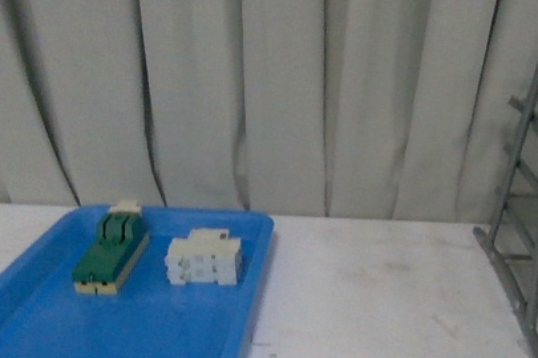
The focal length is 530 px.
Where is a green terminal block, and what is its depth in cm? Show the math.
Pixel: (101, 273)
Edges: (95, 241), (135, 263)
Size in the image = √((135 − 95)² + (263 − 241)²) = 46 px
True size ≈ 5.2 cm
Depth = focal length × true size / size in the image = 530 × 5.2 / 46 = 59.9 cm
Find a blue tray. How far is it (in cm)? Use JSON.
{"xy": [181, 357], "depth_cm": 48.5}
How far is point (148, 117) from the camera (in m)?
0.664
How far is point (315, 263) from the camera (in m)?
0.626
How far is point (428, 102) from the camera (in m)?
0.610
